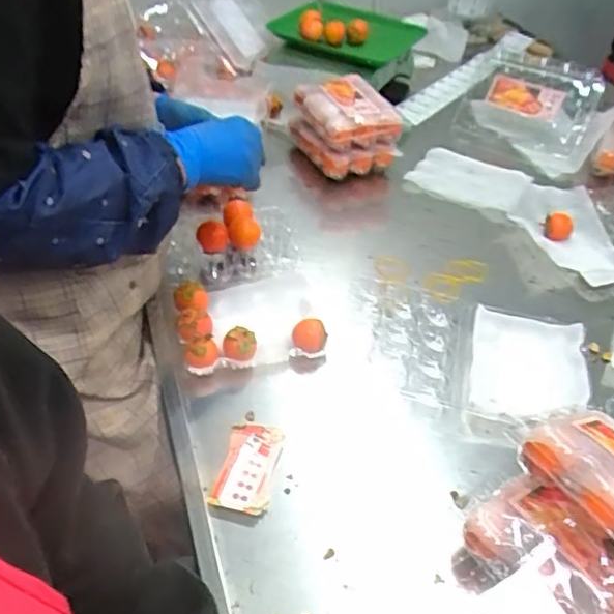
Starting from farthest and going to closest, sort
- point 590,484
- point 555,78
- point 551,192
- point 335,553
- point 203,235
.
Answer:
point 555,78 → point 551,192 → point 203,235 → point 335,553 → point 590,484

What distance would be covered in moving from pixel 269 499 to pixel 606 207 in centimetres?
78.1

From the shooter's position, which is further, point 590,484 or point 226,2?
point 226,2

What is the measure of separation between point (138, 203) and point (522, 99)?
2.929 feet

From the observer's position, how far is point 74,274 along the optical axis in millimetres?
655

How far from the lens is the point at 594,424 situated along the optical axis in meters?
0.571

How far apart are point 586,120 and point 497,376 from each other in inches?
25.50

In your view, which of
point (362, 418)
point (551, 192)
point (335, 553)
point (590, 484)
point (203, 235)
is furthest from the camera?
point (551, 192)

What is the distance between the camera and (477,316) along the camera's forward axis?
82.5cm

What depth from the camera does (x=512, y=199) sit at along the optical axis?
1.041 metres

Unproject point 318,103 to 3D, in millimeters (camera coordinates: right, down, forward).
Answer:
(18, -334, 1022)

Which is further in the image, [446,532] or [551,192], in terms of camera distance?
[551,192]

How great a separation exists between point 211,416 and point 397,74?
0.858 m

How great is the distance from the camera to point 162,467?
68.1 centimetres

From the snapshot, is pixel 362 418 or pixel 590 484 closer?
pixel 590 484

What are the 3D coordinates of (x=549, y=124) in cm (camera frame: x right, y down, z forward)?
(45.3, -34.1, 117.1)

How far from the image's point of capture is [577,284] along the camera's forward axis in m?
0.897

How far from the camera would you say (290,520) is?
0.615 metres

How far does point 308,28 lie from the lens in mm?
1188

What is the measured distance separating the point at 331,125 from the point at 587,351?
51.9cm

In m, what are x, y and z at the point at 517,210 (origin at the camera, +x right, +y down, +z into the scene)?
(0.335, -0.153, 0.991)

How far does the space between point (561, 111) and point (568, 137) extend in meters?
0.062

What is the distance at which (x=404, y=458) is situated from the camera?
67.8cm
